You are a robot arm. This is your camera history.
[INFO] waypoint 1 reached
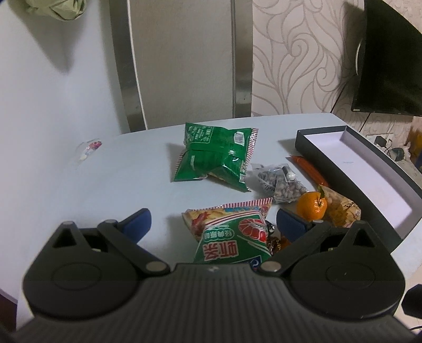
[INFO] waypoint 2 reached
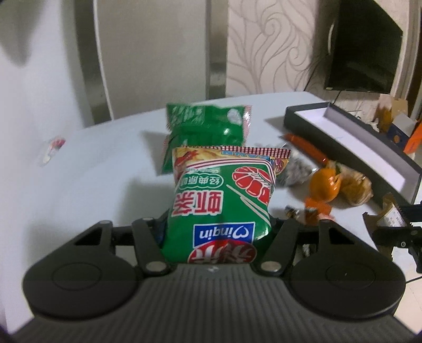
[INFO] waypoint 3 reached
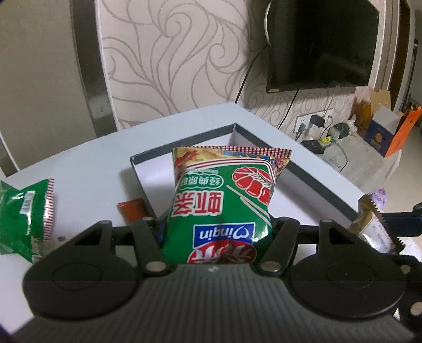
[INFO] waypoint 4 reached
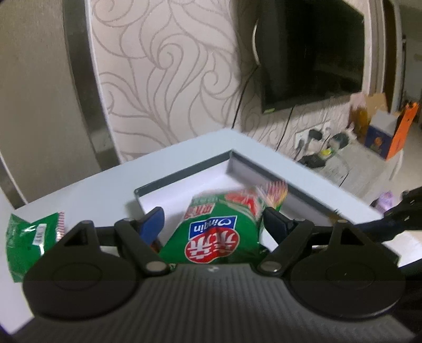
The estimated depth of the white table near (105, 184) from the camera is 341 mm.
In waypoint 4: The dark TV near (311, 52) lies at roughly 583 mm from the camera.
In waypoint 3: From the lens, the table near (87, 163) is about 295 mm away.
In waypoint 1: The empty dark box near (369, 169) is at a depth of 332 mm.
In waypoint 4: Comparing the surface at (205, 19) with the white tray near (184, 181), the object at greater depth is the surface at (205, 19).
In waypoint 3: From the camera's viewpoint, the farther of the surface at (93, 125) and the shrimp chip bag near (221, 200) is the surface at (93, 125).
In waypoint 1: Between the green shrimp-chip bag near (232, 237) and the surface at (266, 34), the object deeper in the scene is the surface at (266, 34).
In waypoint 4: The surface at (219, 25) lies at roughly 475 mm from the camera.
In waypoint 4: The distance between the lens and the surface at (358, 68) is 818 mm.
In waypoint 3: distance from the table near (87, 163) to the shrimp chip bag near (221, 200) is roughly 299 mm
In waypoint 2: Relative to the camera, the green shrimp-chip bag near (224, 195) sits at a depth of 100 mm.
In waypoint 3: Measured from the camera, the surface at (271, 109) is 722 mm away.
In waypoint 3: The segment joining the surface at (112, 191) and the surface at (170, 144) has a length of 107 mm.
